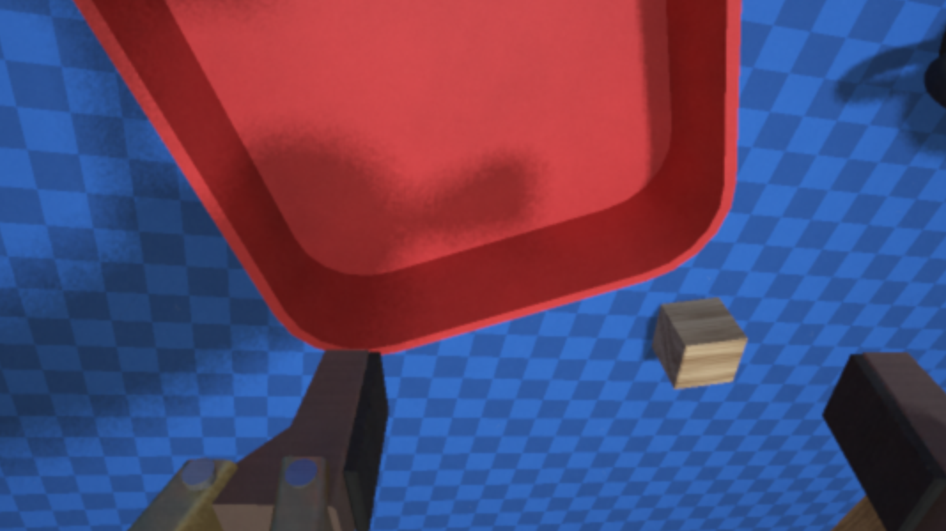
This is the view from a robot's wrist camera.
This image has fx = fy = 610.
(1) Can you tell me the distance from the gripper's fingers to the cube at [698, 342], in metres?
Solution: It measures 0.211m.
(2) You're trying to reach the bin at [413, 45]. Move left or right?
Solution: Left for the bin at [413, 45].
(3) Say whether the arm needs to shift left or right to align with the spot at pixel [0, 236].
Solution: From what I can see, left.
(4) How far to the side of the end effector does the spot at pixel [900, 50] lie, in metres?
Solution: Should be 0.152m to the right.
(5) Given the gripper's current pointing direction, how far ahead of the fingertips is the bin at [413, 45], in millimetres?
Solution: 145mm from the fingertips.
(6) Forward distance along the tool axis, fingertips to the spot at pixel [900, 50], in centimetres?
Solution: 18.3cm ahead.
